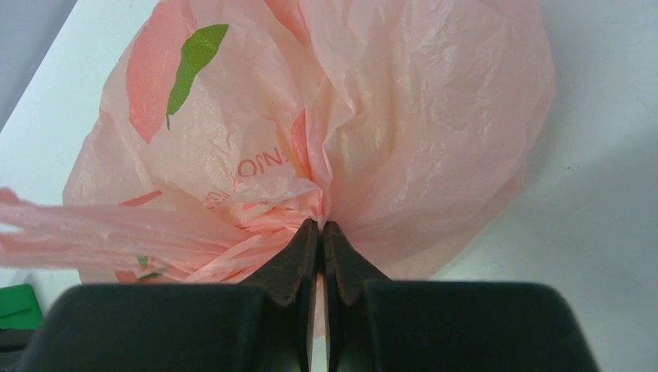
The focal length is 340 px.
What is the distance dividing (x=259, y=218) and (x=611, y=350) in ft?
0.670

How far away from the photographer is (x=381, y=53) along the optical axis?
0.512 feet

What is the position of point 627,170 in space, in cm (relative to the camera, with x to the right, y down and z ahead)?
(16.1, -0.8, 17.7)

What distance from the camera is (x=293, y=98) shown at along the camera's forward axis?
15.1 cm

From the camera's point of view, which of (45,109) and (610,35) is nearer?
(610,35)

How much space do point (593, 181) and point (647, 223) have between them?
0.103 feet

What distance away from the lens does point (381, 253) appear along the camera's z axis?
0.539 ft

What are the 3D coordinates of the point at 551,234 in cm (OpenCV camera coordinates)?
(13.2, 2.9, 19.5)

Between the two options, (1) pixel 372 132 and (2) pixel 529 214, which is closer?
(1) pixel 372 132

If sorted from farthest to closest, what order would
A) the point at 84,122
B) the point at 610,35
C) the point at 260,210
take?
the point at 84,122 > the point at 610,35 > the point at 260,210

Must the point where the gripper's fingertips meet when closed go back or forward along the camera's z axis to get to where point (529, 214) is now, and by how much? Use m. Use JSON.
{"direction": "forward", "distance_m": 0.051}

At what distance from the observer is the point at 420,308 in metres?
0.032

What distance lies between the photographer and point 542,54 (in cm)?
16.4

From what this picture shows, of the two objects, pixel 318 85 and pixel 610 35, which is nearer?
pixel 318 85

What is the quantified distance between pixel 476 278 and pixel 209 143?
0.185 m

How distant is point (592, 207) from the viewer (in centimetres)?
18.5

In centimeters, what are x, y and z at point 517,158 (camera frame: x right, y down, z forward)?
(9.6, -1.4, 16.7)

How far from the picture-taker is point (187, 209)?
0.554 ft

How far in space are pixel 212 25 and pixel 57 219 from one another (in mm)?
122

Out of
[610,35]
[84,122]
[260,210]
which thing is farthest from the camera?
[84,122]

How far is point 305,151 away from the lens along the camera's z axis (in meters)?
0.147

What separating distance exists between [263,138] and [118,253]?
0.092 meters

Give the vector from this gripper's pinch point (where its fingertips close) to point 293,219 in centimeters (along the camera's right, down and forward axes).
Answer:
(-1.1, -0.3, -0.1)

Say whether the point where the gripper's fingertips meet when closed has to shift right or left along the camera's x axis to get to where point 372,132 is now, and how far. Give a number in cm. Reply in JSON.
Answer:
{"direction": "right", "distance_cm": 2.4}

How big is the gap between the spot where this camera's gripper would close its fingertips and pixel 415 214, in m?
0.045

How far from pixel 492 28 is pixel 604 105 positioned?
8.5cm

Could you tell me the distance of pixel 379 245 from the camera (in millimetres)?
160
